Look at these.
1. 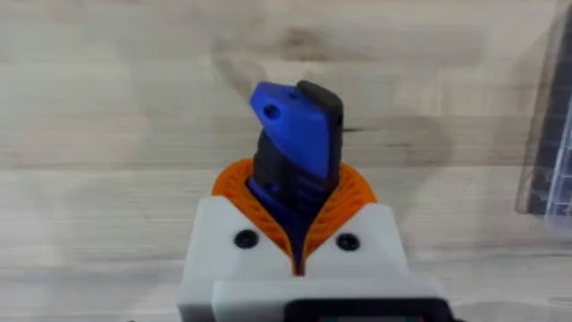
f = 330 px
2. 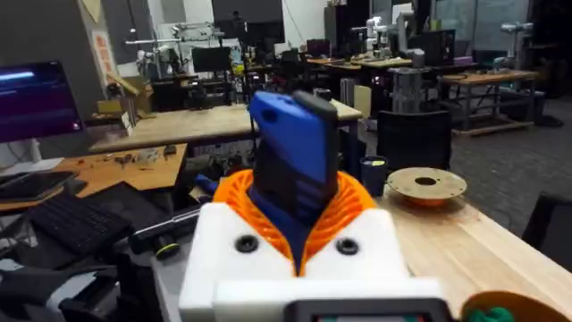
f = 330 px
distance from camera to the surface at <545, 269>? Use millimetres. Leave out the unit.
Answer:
620
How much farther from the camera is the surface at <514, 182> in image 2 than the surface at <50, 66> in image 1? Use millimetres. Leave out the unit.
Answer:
2475
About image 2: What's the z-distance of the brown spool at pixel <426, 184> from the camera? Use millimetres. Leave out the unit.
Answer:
909
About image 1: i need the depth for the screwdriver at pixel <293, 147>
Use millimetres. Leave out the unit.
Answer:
165
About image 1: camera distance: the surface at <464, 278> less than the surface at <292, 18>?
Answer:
no
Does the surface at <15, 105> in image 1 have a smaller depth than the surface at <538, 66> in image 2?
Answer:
yes
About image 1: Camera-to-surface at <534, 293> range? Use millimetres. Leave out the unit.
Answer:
333
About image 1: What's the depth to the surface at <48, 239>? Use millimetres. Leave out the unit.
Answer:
307
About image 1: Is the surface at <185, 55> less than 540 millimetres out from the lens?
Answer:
yes
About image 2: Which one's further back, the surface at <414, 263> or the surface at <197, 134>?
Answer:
surface at <197, 134>
